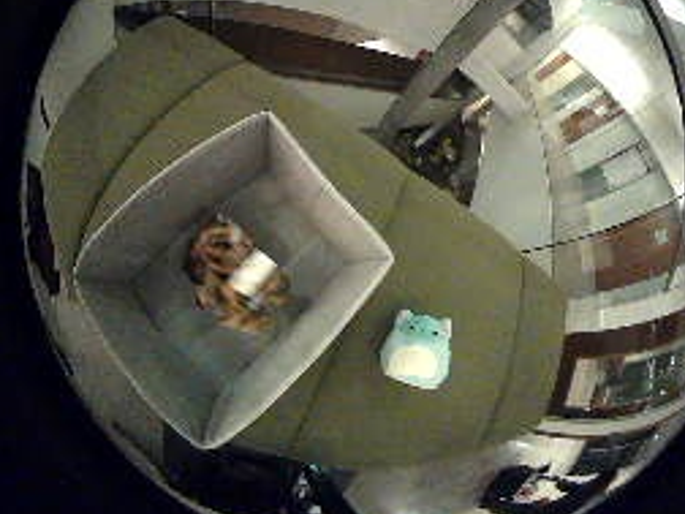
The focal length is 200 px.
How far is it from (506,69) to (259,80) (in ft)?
19.817

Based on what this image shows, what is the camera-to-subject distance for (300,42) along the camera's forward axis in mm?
2476

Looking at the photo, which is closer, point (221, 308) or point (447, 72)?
point (221, 308)

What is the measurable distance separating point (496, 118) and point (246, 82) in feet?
19.290

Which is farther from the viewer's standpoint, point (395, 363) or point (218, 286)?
point (395, 363)

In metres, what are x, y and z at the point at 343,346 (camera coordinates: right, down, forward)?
(-0.003, 0.166, 0.383)

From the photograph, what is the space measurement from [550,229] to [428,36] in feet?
13.169

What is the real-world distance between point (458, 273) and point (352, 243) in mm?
338

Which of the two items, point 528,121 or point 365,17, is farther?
point 528,121

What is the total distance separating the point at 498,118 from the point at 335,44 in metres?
4.387

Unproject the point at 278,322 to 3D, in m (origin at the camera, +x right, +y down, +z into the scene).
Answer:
(-0.104, 0.108, 0.340)

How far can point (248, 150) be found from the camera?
249mm

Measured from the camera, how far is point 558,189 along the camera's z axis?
66.41 inches

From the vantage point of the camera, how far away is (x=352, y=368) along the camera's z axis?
1.252 ft

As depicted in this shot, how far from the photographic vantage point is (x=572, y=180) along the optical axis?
151.0 cm

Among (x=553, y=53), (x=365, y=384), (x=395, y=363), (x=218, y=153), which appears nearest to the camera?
(x=218, y=153)

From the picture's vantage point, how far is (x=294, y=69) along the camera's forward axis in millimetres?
2579

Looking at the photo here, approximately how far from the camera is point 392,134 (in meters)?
3.753

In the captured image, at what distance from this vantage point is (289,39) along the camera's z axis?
2.331 meters

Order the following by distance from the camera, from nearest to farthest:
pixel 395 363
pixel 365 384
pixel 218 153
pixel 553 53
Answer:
pixel 218 153, pixel 395 363, pixel 365 384, pixel 553 53

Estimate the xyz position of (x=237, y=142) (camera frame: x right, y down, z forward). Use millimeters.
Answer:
(-134, -126, 215)

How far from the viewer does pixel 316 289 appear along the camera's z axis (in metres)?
0.361

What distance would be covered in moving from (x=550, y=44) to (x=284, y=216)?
20.934ft
